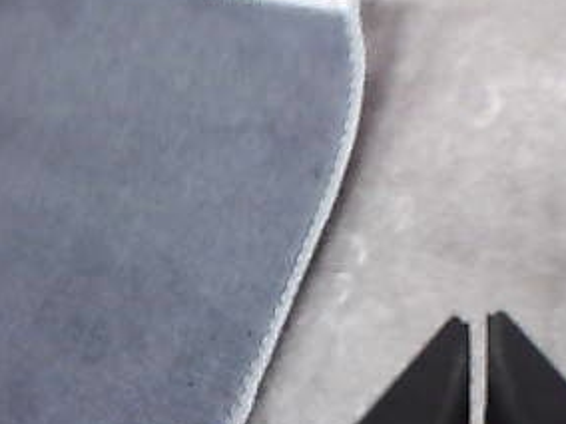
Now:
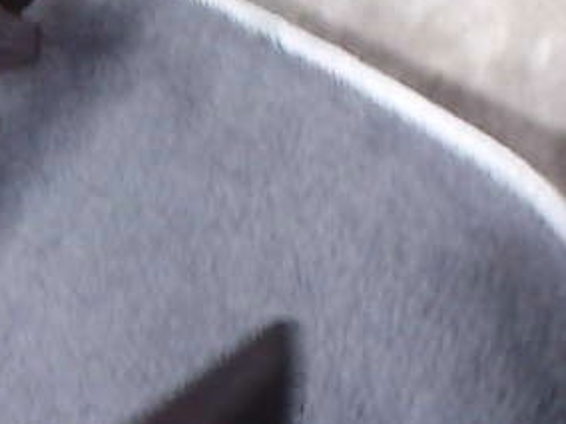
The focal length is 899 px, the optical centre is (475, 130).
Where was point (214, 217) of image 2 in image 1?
[92, 69]
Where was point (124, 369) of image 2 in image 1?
[33, 162]
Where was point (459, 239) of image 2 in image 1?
[248, 41]
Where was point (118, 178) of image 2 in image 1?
[12, 66]
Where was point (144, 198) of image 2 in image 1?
[35, 72]
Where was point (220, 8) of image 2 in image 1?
out of view
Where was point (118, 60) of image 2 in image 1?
out of view
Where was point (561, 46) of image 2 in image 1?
out of view
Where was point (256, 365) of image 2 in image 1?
on the gripper
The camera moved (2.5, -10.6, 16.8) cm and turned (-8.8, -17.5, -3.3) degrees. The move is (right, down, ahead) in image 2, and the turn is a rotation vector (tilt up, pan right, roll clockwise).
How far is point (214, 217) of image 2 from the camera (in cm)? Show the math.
In image 1: (92, 69)
Lens distortion: small
Corrected for the turn = (92, 69) rotated by (8.8, 17.5, 3.3) degrees = (390, -76)
Parallax in y = -76 − 217 = -293 px
Pixels from centre = -76 − 130 = -206 px
Depth = (focal length × move down − pixels from centre × move ahead) / parallax = (899 × (-10.6) − (-206) × 16.8) / (-293) = (-9529.4 − (-3460.8)) / (-293) = -6068.6 / (-293) = 20.7 cm
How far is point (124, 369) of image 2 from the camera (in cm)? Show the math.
In image 1: (33, 162)
Lens distortion: small
Corrected for the turn = (33, 162) rotated by (8.8, 17.5, 3.3) degrees = (339, 10)
Parallax in y = 10 − 369 = -359 px
Pixels from centre = 10 − 130 = -120 px
Depth = (focal length × move down − pixels from centre × move ahead) / parallax = (899 × (-10.6) − (-120) × 16.8) / (-359) = (-9529.4 − (-2016)) / (-359) = -7513.4 / (-359) = 20.9 cm
